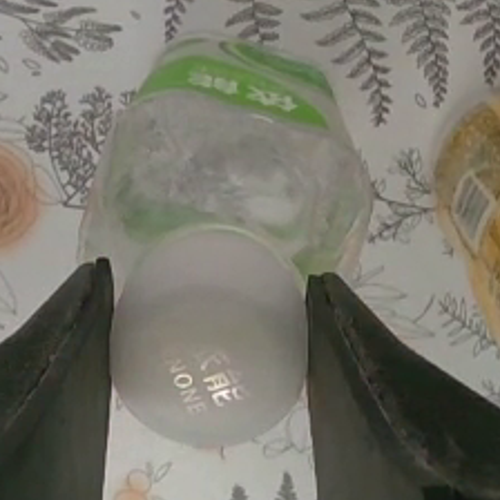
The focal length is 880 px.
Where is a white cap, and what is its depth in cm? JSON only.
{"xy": [210, 322], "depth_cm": 13.5}
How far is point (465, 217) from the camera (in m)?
0.221
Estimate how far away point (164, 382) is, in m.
0.136
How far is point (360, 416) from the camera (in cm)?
8.8
